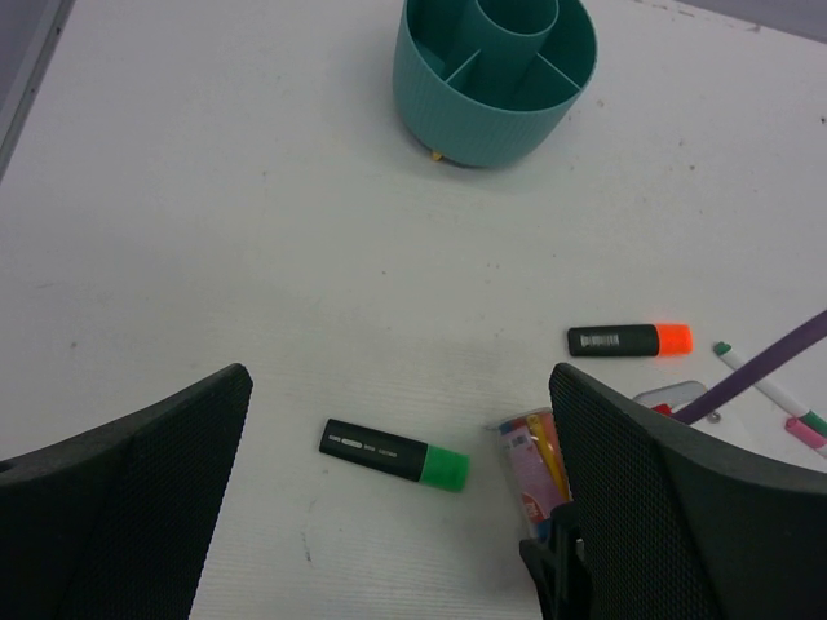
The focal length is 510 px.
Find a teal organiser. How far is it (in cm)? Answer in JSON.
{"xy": [489, 71], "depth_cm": 36.6}
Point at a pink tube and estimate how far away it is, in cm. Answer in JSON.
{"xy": [794, 425], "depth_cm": 42.5}
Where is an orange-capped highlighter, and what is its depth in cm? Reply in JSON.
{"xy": [607, 341], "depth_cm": 40.2}
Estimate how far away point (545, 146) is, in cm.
45.8
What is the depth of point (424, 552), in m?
0.35
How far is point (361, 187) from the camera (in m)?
0.41
